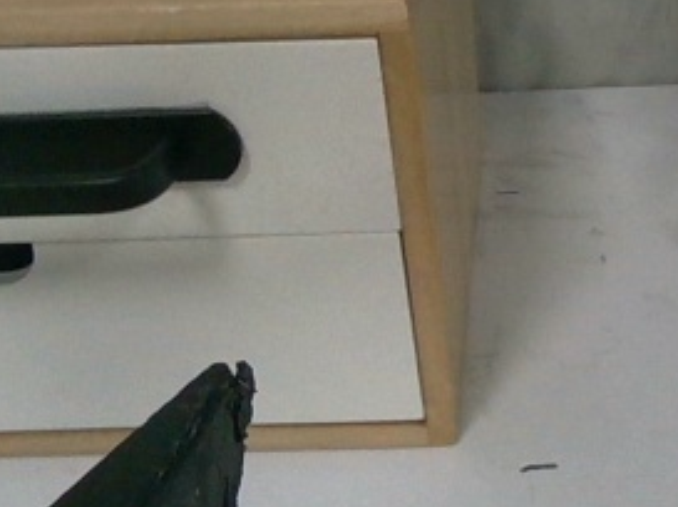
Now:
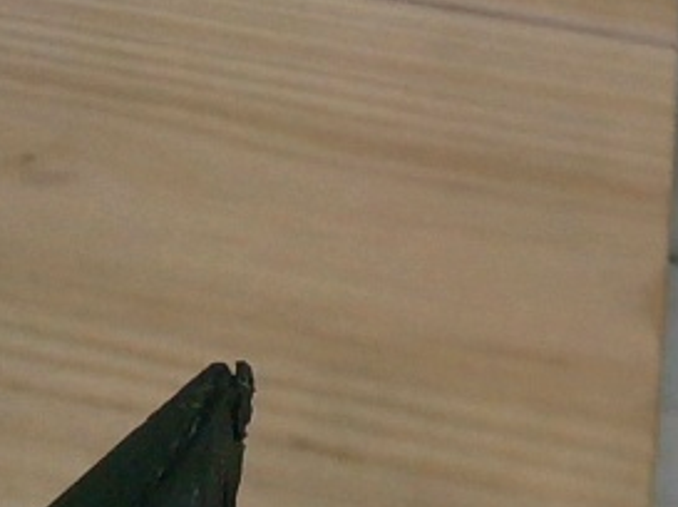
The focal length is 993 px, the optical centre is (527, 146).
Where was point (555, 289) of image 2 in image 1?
out of view
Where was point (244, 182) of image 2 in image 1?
out of view
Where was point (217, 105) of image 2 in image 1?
out of view
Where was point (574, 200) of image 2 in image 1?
out of view
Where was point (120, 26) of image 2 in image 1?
out of view
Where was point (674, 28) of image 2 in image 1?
out of view
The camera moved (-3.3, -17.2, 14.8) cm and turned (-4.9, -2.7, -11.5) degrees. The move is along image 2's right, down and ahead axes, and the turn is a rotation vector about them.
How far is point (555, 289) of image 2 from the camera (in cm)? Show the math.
Same point in image 1: out of view, so can't triangulate
Depth ≈ 25.0 cm
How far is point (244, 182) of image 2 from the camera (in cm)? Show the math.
Same point in image 1: out of view, so can't triangulate
Depth ≈ 27.1 cm
